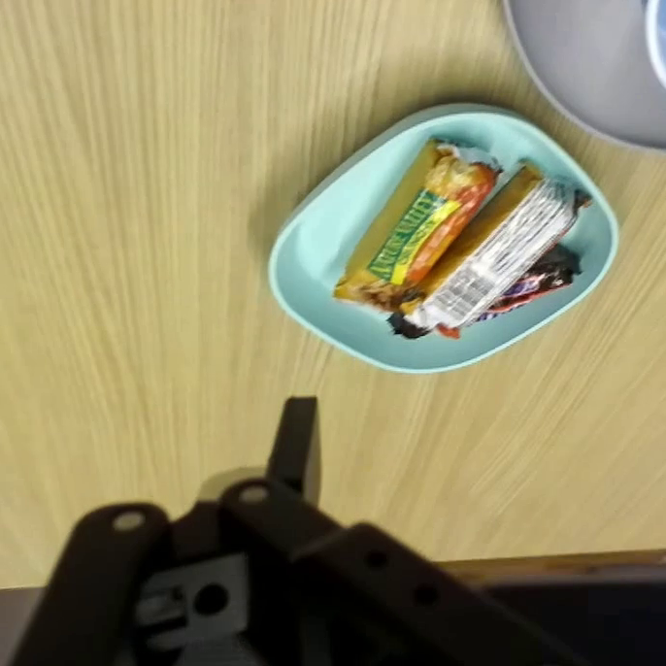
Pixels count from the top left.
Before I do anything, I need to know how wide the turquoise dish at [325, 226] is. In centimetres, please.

About 18.3 cm

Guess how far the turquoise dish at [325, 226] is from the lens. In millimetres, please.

About 417 mm

